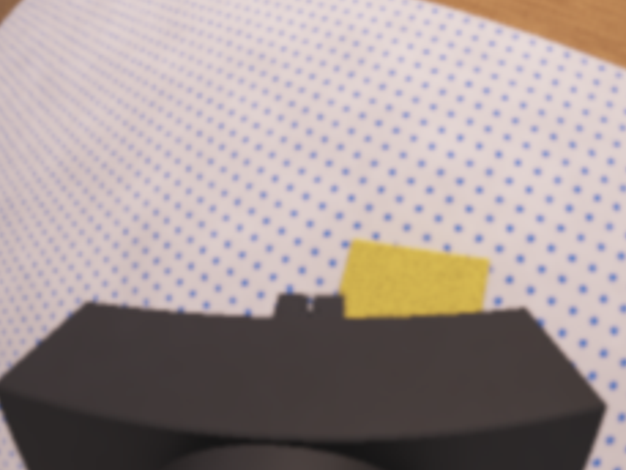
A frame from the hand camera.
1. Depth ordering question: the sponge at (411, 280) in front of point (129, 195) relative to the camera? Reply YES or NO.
YES
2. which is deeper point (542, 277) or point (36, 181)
point (36, 181)
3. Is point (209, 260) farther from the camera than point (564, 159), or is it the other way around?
point (209, 260)
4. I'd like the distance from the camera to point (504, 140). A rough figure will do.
roughly 324 mm
